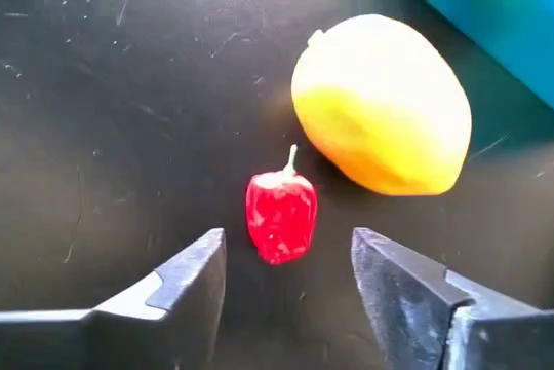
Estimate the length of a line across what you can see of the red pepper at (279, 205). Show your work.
True span ≈ 3.6 cm
Endpoints: (265, 172), (301, 256)
Apparent span = √((301 − 265)² + (256 − 172)²) = 91 px
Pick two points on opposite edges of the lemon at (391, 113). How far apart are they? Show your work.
True span ≈ 7.7 cm
Endpoints: (313, 35), (457, 179)
Apparent span = √((457 − 313)² + (179 − 35)²) = 204 px
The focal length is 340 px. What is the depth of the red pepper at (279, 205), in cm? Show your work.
Depth = focal length × true span / apparent span = 340 × 3.6 / 91 = 13.5 cm
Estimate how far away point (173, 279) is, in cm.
7.0
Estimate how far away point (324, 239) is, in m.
0.151
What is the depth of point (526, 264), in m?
0.172
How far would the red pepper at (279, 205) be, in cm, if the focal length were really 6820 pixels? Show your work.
Depth = focal length × true span / apparent span = 6820 × 3.6 / 91 = 269.8 cm
